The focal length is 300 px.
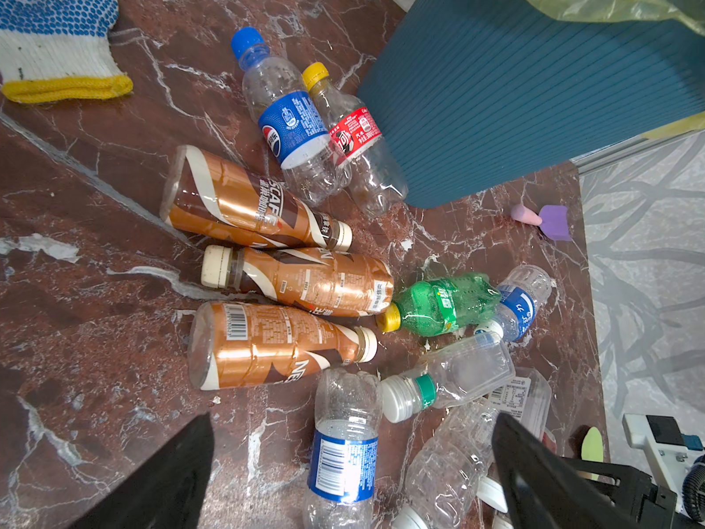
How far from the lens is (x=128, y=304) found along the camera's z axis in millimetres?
223

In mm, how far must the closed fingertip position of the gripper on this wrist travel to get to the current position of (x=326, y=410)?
169

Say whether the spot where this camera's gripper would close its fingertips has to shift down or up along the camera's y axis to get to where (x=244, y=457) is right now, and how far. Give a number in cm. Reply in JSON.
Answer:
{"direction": "down", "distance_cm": 10.0}

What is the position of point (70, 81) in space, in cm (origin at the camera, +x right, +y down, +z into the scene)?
(-20.9, -12.7, 21.8)

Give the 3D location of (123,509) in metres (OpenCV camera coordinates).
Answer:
(-0.047, 0.047, 0.060)

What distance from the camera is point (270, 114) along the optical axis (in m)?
0.265

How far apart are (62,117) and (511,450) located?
1.094 ft

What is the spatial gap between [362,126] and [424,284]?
176 millimetres

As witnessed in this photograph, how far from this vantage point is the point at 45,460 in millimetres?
187

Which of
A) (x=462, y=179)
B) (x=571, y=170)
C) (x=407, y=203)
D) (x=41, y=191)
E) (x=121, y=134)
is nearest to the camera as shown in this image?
(x=41, y=191)

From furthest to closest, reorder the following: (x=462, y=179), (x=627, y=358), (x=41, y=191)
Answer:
(x=627, y=358)
(x=462, y=179)
(x=41, y=191)

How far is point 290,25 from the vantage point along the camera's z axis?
1.150 feet

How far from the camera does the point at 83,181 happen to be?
22.1 cm

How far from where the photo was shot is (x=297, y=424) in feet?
0.901

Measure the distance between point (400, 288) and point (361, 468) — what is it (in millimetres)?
190

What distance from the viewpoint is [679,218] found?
2.068 feet

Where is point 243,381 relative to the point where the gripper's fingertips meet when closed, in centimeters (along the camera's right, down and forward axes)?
(-7.6, 2.6, 11.4)

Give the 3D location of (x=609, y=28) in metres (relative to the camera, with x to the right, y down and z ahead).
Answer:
(0.153, -0.131, 0.177)

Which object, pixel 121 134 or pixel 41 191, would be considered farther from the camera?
pixel 121 134

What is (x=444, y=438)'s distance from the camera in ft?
1.073

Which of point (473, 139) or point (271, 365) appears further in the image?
point (473, 139)

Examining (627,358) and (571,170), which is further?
(571,170)

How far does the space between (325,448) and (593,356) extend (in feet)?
2.164

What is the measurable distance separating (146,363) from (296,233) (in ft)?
0.484

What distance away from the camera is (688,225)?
0.619 meters

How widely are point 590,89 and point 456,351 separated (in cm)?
24.4

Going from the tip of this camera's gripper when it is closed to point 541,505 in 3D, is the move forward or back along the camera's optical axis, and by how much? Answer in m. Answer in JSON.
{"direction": "back", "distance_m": 0.023}
